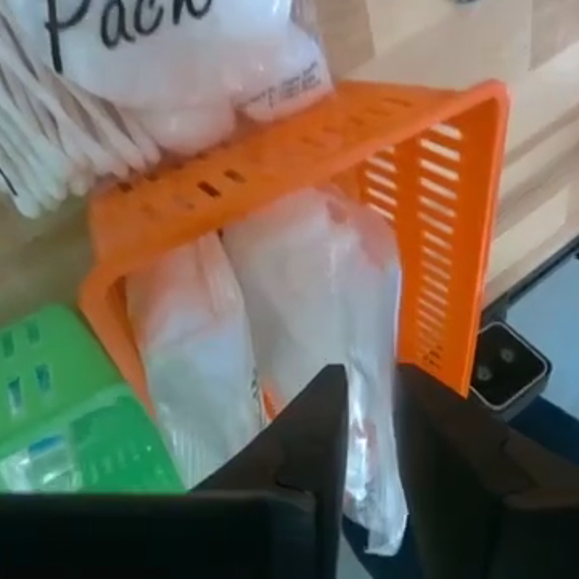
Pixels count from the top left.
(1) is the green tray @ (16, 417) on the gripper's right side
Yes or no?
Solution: no
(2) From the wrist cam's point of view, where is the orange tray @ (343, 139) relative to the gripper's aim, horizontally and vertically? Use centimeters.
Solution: 0.7 cm left and 4.8 cm up to line up with the orange tray @ (343, 139).
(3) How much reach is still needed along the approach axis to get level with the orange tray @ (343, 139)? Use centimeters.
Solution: Estimated 3.0 cm.
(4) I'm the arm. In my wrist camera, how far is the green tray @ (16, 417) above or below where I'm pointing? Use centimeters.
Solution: About 1.1 cm down.
